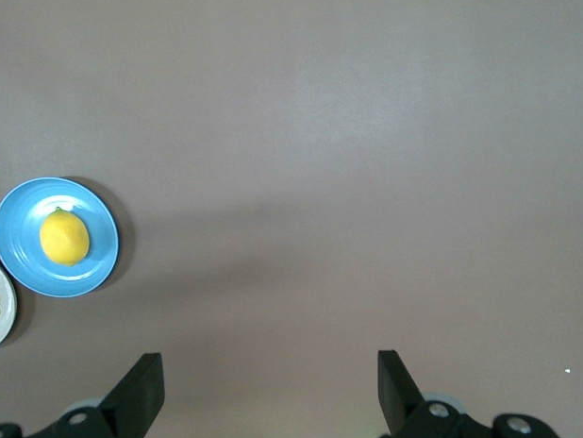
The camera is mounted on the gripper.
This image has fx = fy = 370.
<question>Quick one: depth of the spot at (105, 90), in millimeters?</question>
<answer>570</answer>
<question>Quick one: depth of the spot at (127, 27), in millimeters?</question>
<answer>554</answer>
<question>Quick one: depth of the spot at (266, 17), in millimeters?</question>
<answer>548</answer>
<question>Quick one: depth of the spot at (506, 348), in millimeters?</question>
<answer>636</answer>
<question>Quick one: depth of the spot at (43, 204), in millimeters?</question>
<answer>593</answer>
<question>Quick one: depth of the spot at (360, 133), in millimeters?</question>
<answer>576</answer>
